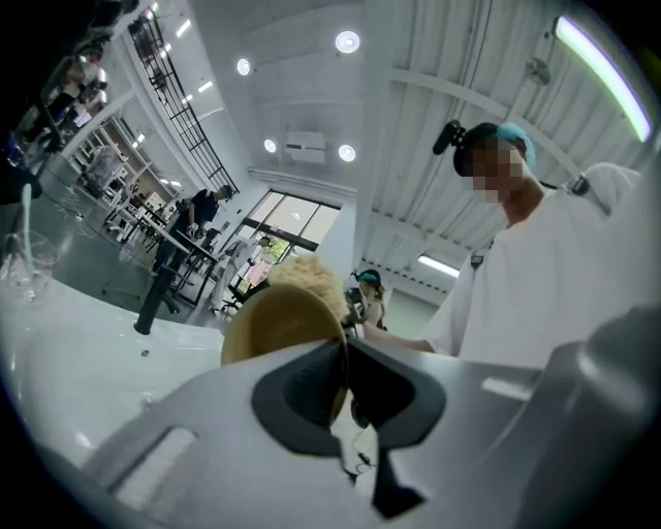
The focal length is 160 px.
**Question:** Guess how far the surface at (380, 134) is from the lens. Give it in m. No need to be exact. Use a full sentence.
**Answer:** The surface at (380, 134) lies at roughly 1.3 m from the camera.

**Question:** What distance is the surface at (390, 256) from the camera at? Give it in m. No need to be exact. Use a full sentence.
**Answer:** The surface at (390, 256) is at a depth of 3.6 m.

**Question:** Quick one: depth of the surface at (279, 219)? Give it in m. No need to be exact. Use a full sentence.
**Answer:** The surface at (279, 219) has a depth from the camera of 5.6 m.

**Question:** need distance the surface at (390, 256) to the surface at (407, 301)
Give it in m. No need to be exact. Use a full sentence.
**Answer:** The 3D distance between the surface at (390, 256) and the surface at (407, 301) comes to 1.4 m.

**Question:** nearer the camera? the surface at (407, 301) or the surface at (280, 143)
Use a full sentence.
**Answer:** Out of the surface at (407, 301) and the surface at (280, 143), closest to the camera is the surface at (407, 301).

**Question:** Depth reading at the surface at (440, 159)? Give it in m. No need to be exact. Use a full sentence.
**Answer:** The surface at (440, 159) sits 1.4 m from the camera.

**Question:** Checking: how far is the surface at (283, 198) from my camera right now? Give it in m. No need to be exact. Use a full sentence.
**Answer:** The surface at (283, 198) is at a depth of 6.0 m.

